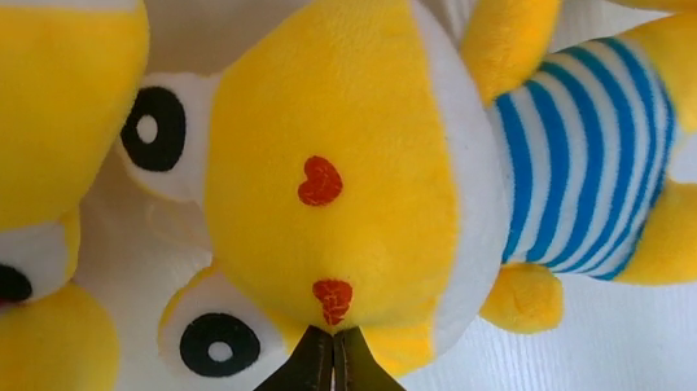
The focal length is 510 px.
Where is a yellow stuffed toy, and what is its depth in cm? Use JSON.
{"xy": [397, 189], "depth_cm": 12.2}
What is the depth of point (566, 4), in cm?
20.6
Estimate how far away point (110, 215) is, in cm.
19.4
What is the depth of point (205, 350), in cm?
14.5
